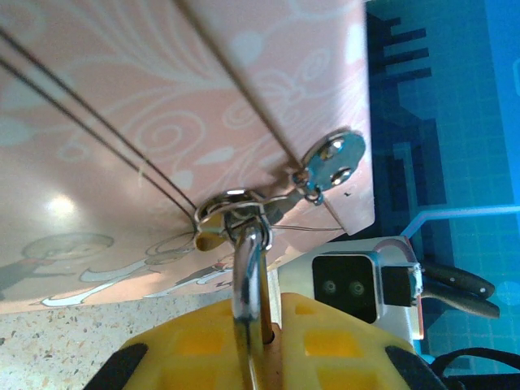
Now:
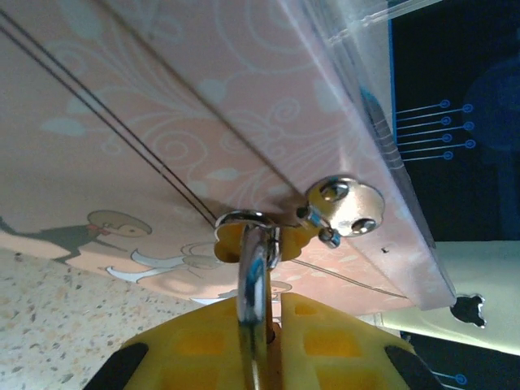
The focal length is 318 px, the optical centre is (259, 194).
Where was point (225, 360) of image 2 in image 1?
on the gripper
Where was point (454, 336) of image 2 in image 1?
hidden
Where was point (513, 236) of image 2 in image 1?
[388, 229]
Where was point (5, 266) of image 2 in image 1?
out of view
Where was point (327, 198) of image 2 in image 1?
moved
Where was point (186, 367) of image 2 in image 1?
on the gripper
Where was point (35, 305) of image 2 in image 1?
out of view
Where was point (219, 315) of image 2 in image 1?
on the gripper
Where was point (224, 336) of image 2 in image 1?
on the gripper
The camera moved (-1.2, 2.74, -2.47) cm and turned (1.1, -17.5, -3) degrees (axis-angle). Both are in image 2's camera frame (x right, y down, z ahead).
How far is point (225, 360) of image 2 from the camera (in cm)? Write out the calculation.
Match in image 1: it moves with the camera, so can't triangulate
Depth ≈ 5.8 cm
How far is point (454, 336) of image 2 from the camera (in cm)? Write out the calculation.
Match in image 1: hidden, so can't triangulate
Depth ≈ 44.0 cm
